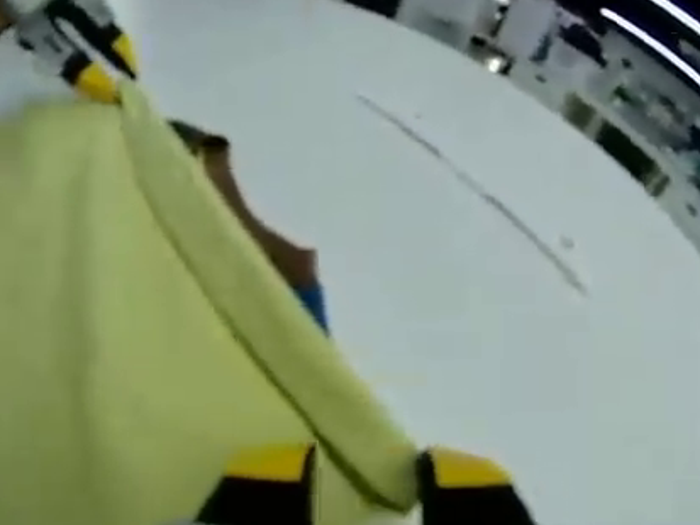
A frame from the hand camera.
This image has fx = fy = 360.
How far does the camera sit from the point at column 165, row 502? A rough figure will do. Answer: 9 centimetres
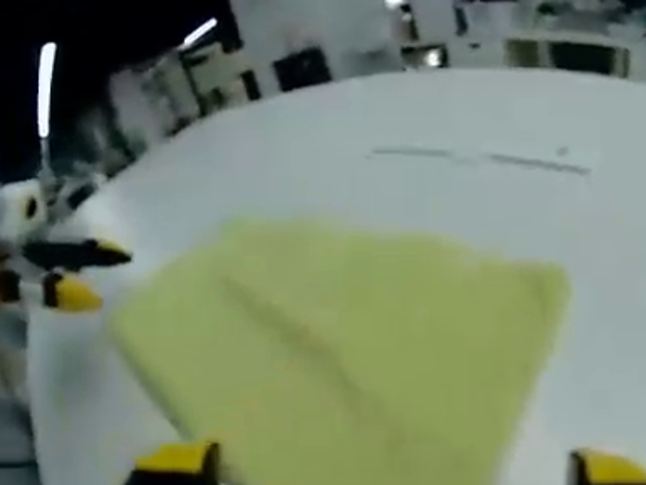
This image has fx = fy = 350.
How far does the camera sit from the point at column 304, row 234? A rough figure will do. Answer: 34 centimetres
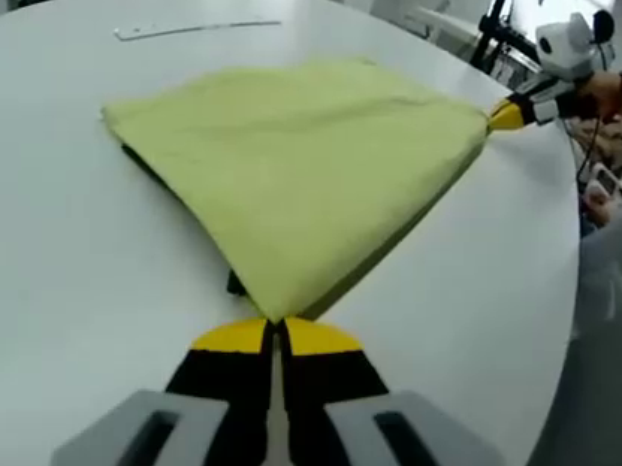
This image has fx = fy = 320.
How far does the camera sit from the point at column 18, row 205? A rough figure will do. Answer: 14 centimetres
